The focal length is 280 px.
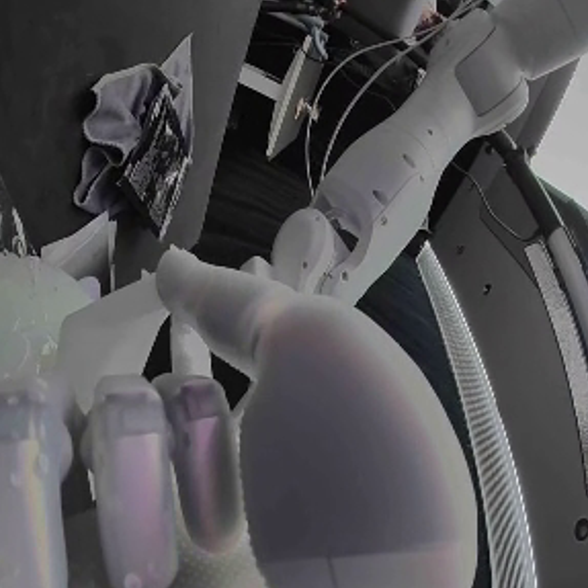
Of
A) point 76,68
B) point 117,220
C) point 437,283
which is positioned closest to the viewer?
point 76,68

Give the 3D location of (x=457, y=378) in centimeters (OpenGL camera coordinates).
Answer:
(119.8, -43.4, -179.9)

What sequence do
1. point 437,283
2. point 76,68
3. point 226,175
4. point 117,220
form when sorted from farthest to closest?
point 437,283, point 226,175, point 117,220, point 76,68

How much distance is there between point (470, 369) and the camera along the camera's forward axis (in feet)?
5.654

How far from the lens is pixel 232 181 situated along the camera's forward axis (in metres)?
1.847

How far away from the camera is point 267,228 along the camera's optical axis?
1.656 m

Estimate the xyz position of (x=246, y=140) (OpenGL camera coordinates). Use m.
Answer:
(-0.405, 1.176, -2.484)

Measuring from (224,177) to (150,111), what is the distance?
64.67 inches

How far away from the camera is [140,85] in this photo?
0.258m

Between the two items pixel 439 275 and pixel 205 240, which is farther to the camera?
pixel 439 275

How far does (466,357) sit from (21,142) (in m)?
2.262

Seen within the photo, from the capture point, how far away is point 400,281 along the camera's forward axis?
232.7 centimetres

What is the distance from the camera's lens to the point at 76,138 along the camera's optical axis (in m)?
0.203

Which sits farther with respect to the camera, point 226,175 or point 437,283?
point 437,283

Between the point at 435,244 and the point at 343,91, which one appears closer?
the point at 343,91

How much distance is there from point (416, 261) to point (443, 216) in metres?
0.487

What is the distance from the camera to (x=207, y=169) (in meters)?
0.586

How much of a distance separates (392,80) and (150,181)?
7.075ft

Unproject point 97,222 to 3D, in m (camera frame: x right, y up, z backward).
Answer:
(-0.227, 0.077, -0.271)

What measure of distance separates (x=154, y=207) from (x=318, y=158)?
231.1cm

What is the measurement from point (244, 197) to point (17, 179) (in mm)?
1678

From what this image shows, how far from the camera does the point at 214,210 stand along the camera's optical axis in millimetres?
1497

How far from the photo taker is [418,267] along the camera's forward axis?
2.881 m
